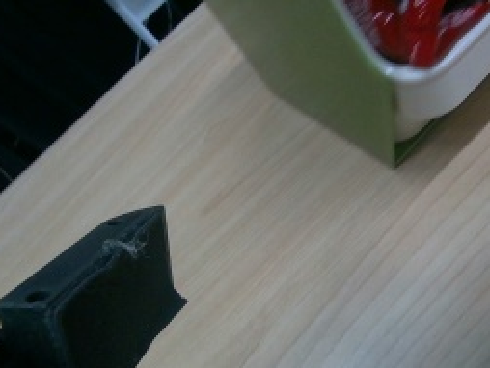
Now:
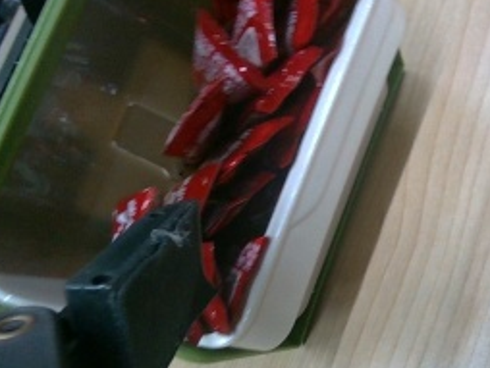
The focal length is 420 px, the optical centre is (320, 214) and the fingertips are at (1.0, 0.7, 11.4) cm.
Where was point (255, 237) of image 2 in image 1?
[480, 1]
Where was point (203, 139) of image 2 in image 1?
out of view
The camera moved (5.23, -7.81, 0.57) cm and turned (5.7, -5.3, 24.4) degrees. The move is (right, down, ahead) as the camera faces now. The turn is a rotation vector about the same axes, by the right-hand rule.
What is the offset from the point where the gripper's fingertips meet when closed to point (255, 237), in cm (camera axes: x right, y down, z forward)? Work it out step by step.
Same point in image 1: (480, 1)
Lens distortion: small
Without the rotation = (480, 1) rotated by (-5.7, 5.3, -24.4) degrees = (422, -8)
Parallax in y = -8 − 237 = -245 px
Pixels from centre = -8 − 214 = -222 px
Depth = (focal length × move down − pixels from centre × move ahead) ÷ parallax = (420 × (-7.81) − (-222) × 0.57) ÷ (-245) = (-3280.2 − (-126.54)) ÷ (-245) = -3153.66 ÷ (-245) = 12.9 cm
Right of the camera = (x − centre x) × depth ÷ focal length = (255 − 320) × 12.9 ÷ 420 = -2.0 cm
Down from the camera = (y − centre y) × depth ÷ focal length = (237 − 214) × 12.9 ÷ 420 = 0.7 cm
From the fingertips = (right, down, depth) − fingertips = (-2.0, 0.7, 12.9) − (1.0, 0.7, 11.4) = (-3.0, 0.0, 1.5) cm
Between the fingers? maybe
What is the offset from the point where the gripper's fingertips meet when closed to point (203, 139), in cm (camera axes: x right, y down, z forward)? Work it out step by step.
Same point in image 1: out of view, so can't triangulate
Depth ≈ 13.2 cm
Right of the camera = (x − centre x) × depth ÷ focal length = (203 − 320) × 13.2 ÷ 420 = -3.7 cm
Down from the camera = (y − centre y) × depth ÷ focal length = (139 − 214) × 13.2 ÷ 420 = -2.4 cm
From the fingertips = (right, down, depth) − fingertips = (-3.7, -2.4, 13.2) − (1.0, 0.7, 11.4) = (-4.7, -3.1, 1.8) cm
Between the fingers? no
